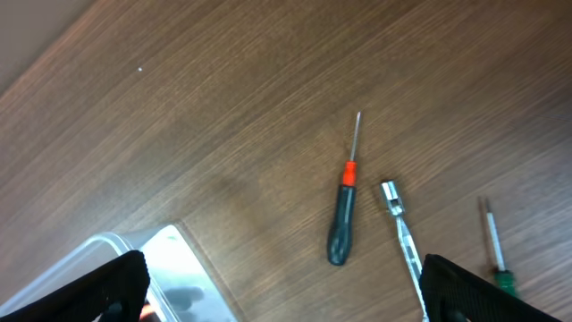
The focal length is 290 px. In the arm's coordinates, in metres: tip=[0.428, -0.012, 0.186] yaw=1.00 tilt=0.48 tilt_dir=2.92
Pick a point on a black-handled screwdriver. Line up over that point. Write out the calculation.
Black-handled screwdriver: at (340, 229)
Going straight down, the gripper lands at: (318, 198)
Offset right in the image ≈ 0.021 m
Offset up in the image ≈ -0.026 m
Image right, in the arm's axes = (cos(yaw), sin(yaw)) = (cos(1.00), sin(1.00)) = (0.540, 0.841)
Image up, in the arm's axes = (-sin(yaw), cos(yaw)) = (-0.841, 0.540)
Move = offset right × image right + offset up × image up = 0.021 × (0.540, 0.841) + (-0.026) × (-0.841, 0.540) = (0.033, 0.004) m
New position = tip + move = (0.428, -0.012) + (0.033, 0.004) = (0.461, -0.008) m
Length of the move = √(0.033² + 0.004²) = 0.033 m
Lined up before the move (within 0.02 m)? 0.033 ≥ 0.02, so no
